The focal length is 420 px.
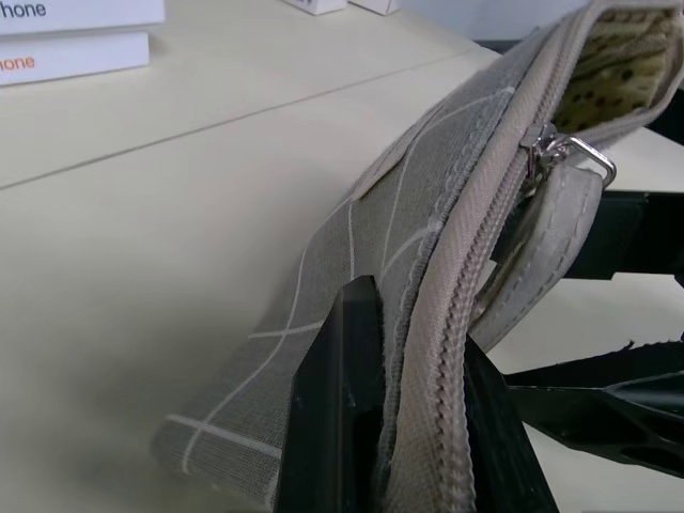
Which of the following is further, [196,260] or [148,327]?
[196,260]

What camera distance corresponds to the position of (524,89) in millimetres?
84

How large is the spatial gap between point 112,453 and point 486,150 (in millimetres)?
123

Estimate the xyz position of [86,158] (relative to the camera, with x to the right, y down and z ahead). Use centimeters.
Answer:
(-13.3, -5.2, 21.7)

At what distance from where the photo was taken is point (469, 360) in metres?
0.066

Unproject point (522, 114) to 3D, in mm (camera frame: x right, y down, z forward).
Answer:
(34, -27, 80)

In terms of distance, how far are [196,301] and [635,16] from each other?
16.2cm

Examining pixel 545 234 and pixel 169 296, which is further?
pixel 169 296

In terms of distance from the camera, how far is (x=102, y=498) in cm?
10.9

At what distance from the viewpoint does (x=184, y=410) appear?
0.409 ft

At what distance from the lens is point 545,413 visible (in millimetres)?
92

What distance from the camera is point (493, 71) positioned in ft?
0.333

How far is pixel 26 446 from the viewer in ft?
0.381

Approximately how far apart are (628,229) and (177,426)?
14.4 centimetres

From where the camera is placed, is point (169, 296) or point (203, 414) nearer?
point (203, 414)

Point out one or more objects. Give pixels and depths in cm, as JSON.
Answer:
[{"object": "slider", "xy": [541, 144], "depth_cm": 7.7}]

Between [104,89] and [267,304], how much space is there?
7.89 inches

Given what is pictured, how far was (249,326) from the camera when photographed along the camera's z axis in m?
0.163
